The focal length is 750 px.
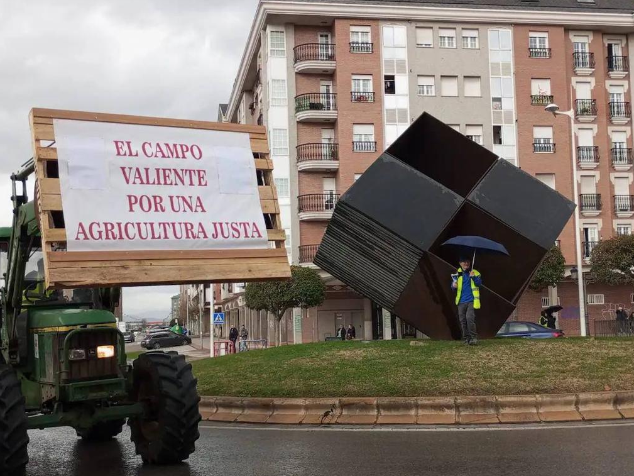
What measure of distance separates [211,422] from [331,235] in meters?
5.95

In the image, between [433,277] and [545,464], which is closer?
[545,464]

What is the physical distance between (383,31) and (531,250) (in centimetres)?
3534

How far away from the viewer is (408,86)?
47560 mm

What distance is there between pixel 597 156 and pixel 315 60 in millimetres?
19558

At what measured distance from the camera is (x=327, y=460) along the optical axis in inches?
301

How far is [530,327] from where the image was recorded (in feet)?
76.2

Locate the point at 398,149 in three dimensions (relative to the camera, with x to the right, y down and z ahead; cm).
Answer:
(174, -188, 1607)

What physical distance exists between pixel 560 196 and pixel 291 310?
32.6 m

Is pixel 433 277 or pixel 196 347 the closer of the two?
pixel 433 277

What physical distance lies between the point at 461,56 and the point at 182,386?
44.3 metres

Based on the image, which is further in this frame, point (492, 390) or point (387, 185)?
point (387, 185)

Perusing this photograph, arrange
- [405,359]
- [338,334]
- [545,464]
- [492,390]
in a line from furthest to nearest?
[338,334]
[405,359]
[492,390]
[545,464]

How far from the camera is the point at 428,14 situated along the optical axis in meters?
47.8

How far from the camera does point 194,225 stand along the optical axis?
7.56 metres

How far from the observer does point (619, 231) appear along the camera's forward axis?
4955 centimetres

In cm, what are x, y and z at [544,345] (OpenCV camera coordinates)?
(423, 200, 1406)

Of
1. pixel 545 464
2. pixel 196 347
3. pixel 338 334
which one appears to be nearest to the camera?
pixel 545 464

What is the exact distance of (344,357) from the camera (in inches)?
548

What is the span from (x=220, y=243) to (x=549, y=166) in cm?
4425

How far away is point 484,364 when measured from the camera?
12.3 metres

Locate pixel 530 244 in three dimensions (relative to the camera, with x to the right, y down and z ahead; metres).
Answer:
(4.18, 0.14, 14.82)

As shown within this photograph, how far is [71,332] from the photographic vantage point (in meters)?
6.95
